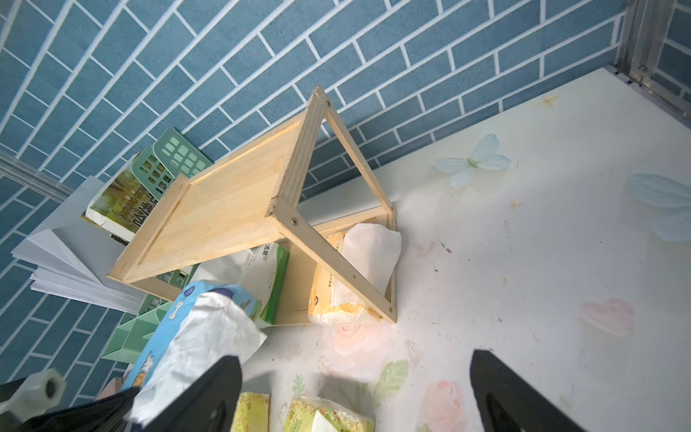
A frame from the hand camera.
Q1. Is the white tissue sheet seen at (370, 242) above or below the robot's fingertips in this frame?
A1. above

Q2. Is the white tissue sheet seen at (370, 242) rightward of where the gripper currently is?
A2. yes

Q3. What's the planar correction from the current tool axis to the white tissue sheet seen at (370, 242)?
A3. right: 0.028m, down: 0.086m

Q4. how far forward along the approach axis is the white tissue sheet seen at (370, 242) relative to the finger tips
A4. 0.233m

